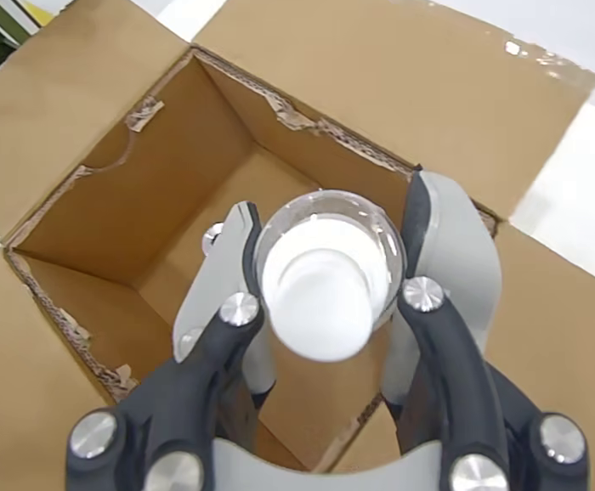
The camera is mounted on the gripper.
Looking at this photo, what's the depth of pixel (456, 72)? Roughly is fine. 26 centimeters
Between pixel (202, 314) and the open box at (68, 129), how far is it? Roughly is fine. 32 centimeters
What's the camera's distance to the open box at (68, 129)? Roughly is fine. 35 centimeters
Measured from the camera, is pixel (62, 409) farther than pixel (127, 288)? nope
Give the depth of pixel (93, 77) relative to the camera. Roughly is fine. 35 centimeters
Estimate the camera's range to pixel (478, 490). Roughly is fine. 6 centimeters
Distance of pixel (202, 314) from the lens? Roughly is fine. 10 centimeters
How far back from the lens is pixel (319, 121)? Roughly is fine. 30 centimeters
